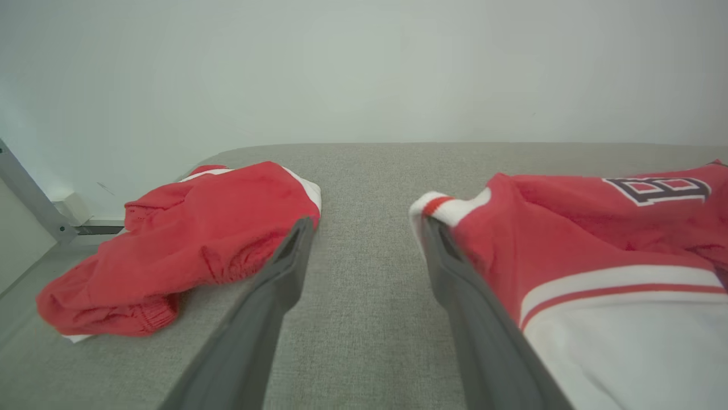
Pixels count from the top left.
Of point <554, 82> and point <157, 174>, the shallower in depth is point <554, 82>.
Looking through the camera, point <348, 49> is about 50 centimeters away.
From where the picture was taken, point <662, 68> is about 48 centimeters away.
From the viewpoint of this photo, point <77, 80> is 54 centimeters away.
Point <388, 71> sits 52 centimeters from the camera.
The image puts point <449, 73> at a depth of 52 centimeters.
